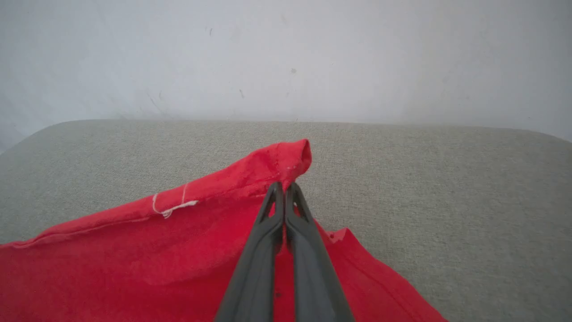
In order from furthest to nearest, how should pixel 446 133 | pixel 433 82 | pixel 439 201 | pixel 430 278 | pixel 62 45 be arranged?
pixel 62 45, pixel 433 82, pixel 446 133, pixel 439 201, pixel 430 278

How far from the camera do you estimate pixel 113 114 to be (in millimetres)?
642

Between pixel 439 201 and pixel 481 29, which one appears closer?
pixel 439 201

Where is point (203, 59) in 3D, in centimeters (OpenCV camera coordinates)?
(-16.7, -20.9, 45.4)

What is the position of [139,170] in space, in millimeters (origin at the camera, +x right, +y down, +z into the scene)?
(-199, 15, 301)

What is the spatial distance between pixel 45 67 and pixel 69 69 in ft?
0.30

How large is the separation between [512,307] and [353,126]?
0.26 metres

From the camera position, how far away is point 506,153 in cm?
26.7

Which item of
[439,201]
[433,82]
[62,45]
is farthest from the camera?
[62,45]

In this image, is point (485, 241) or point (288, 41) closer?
point (485, 241)

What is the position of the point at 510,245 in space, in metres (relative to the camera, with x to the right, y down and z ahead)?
(0.193, 0.073, 0.179)

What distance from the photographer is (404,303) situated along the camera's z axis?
0.489ft

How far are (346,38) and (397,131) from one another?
0.18 m

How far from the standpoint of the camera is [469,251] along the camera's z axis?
179 millimetres

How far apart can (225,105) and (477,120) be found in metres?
0.52

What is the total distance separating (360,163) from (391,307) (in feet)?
0.51

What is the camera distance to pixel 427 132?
1.026ft

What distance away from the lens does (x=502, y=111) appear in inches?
15.10

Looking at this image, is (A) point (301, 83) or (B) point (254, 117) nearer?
(A) point (301, 83)

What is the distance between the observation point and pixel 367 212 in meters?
0.22

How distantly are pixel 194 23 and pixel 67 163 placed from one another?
324 mm

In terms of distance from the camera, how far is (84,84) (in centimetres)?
58.8

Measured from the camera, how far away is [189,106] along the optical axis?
0.55 metres
